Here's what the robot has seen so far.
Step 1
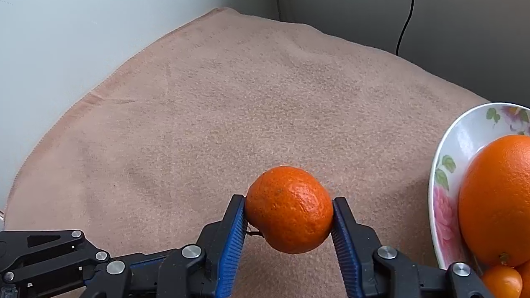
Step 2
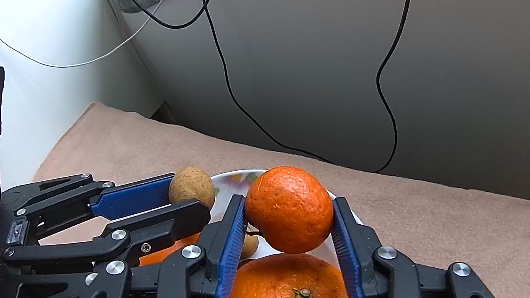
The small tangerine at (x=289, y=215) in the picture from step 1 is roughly 39 millimeters across.
